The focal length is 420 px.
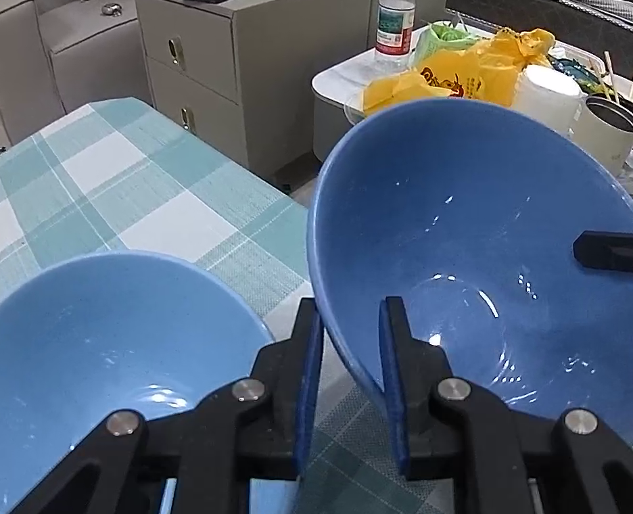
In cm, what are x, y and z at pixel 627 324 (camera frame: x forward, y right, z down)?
(14.9, 13.9, 3.6)

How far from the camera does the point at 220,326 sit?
0.588ft

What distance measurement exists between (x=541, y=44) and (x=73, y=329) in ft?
2.327

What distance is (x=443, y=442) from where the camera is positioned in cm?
7.1

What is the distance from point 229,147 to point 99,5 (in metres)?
0.842

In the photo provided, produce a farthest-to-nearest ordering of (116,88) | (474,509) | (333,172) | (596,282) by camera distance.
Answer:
(116,88), (596,282), (333,172), (474,509)

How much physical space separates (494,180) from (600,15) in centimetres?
131.7

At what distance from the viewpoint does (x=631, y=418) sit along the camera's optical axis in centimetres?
11.9

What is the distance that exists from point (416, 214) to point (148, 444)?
0.160 meters

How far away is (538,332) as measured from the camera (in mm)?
186

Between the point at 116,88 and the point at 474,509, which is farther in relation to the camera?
the point at 116,88

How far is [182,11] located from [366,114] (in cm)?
44.4

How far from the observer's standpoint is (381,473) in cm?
21.1

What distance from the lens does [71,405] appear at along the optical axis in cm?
18.8

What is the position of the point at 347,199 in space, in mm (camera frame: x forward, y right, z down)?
(163, 12, -23)

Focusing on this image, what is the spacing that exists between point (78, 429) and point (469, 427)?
0.684 feet

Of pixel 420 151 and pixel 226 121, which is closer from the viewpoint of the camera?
pixel 420 151

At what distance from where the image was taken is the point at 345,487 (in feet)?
0.676

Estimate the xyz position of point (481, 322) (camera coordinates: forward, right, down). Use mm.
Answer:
(199, 83, 35)

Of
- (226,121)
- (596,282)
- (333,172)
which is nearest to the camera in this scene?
(333,172)

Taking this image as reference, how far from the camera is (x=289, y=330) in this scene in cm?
27.2

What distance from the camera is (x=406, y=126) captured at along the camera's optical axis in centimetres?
17.3

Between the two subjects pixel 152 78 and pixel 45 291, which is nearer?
pixel 45 291
